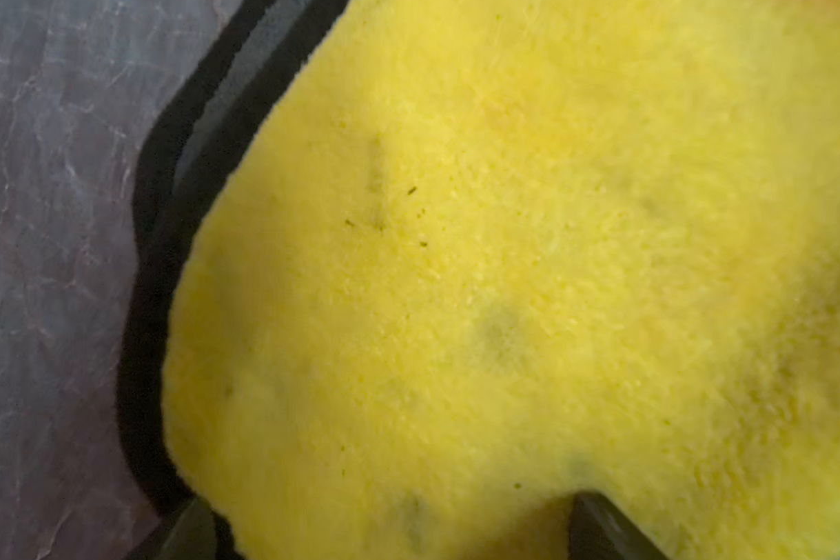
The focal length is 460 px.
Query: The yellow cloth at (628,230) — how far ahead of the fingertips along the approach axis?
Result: Around 0.02 m to go.
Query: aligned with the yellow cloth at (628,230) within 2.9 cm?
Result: nope
